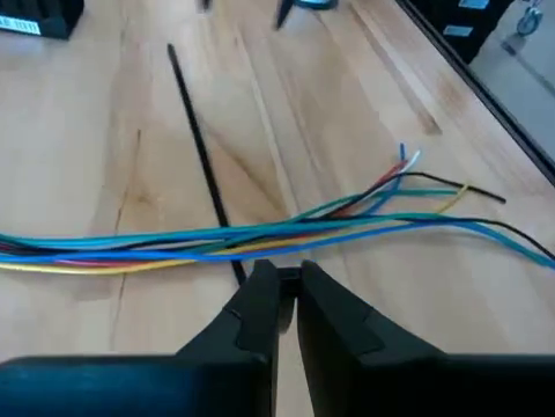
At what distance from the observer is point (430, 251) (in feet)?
0.742

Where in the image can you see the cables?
[227,241]

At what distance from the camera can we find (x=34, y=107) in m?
0.224

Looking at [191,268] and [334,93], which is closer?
[191,268]

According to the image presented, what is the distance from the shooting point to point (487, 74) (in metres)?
2.056

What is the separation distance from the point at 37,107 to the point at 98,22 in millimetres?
111

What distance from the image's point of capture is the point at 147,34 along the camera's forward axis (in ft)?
0.976

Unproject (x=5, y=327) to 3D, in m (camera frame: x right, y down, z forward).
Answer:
(-0.114, 0.050, 0.148)

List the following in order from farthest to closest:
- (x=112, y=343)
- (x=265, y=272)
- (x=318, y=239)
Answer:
(x=318, y=239) > (x=112, y=343) > (x=265, y=272)

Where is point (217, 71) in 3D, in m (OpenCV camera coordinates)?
(-0.046, -0.106, 0.288)

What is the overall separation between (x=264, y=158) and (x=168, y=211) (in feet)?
0.240

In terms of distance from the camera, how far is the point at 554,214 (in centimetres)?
26.2

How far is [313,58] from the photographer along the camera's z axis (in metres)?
0.327

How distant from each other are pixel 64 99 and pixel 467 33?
57.9 centimetres

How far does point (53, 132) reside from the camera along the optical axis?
0.215m

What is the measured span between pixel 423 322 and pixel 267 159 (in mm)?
130

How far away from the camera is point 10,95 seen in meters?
0.225

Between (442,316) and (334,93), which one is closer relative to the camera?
(442,316)
